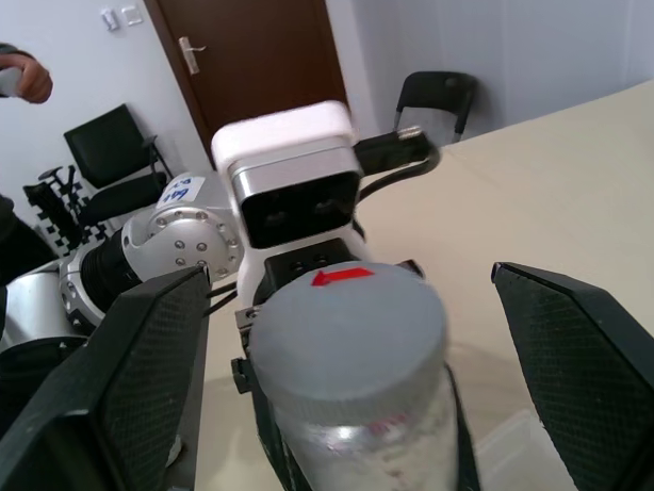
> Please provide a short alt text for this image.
A robotic arm holds a lidded container above a pale table in a room with chairs.
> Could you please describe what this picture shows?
The picture shows a white and silver robotic arm gripping a clear container with a grey lid over a light-coloured table, with black gripper fingers in the foreground and dark chairs, a door and part of a person in the background.
> Is it more than 40mm from the camera to the grey lid near <347, 323>? Yes or no?
yes
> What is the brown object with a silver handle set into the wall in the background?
A closed door.
